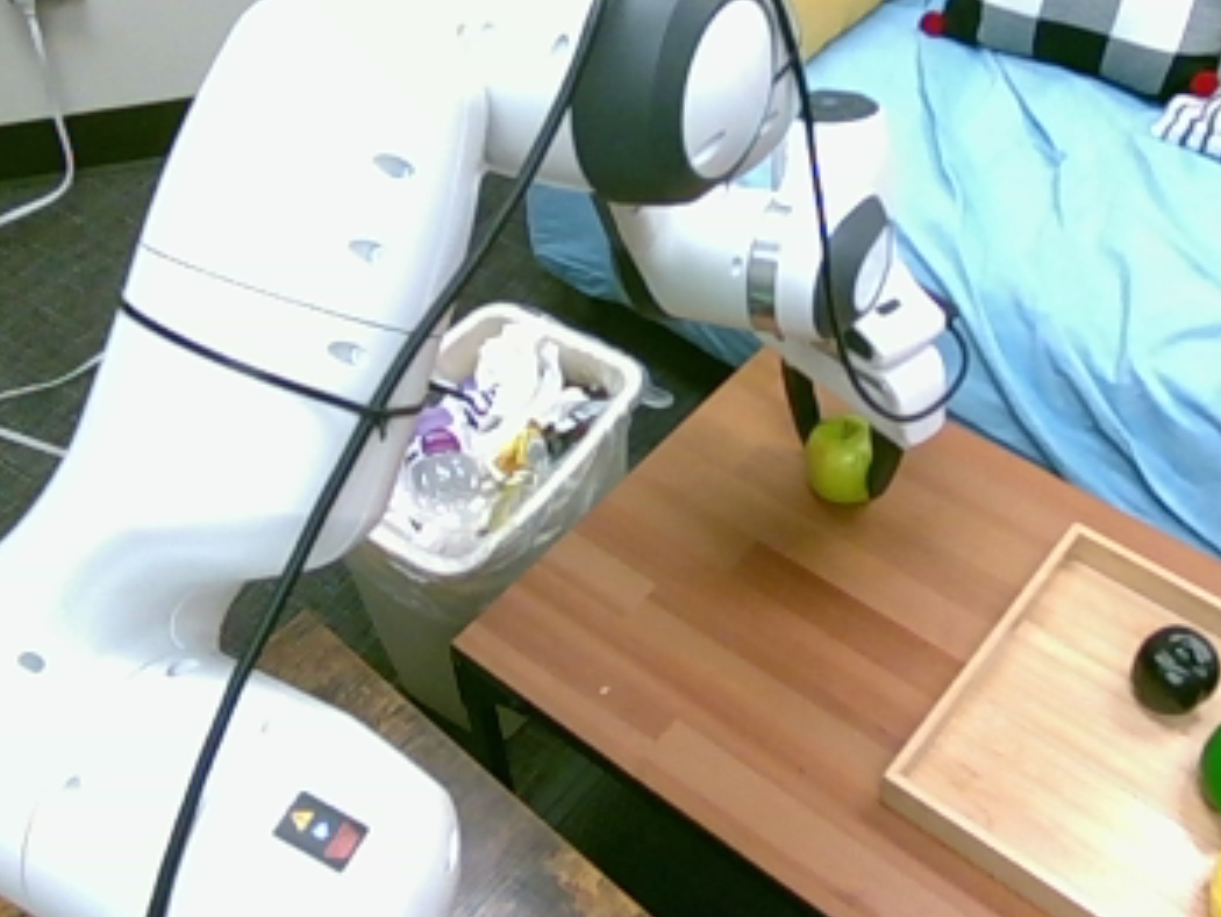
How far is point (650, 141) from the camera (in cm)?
50.7
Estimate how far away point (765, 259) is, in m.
0.89
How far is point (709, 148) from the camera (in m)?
0.52
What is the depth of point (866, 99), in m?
0.94
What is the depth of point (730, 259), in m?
0.90
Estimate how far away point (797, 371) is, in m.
1.14
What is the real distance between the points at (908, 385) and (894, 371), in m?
0.01
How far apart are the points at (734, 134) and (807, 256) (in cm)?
37.0
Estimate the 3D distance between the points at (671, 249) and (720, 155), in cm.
39.2
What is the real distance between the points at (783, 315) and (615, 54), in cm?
42.2
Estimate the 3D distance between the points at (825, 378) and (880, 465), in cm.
8.3
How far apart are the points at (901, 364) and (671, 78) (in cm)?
53.7
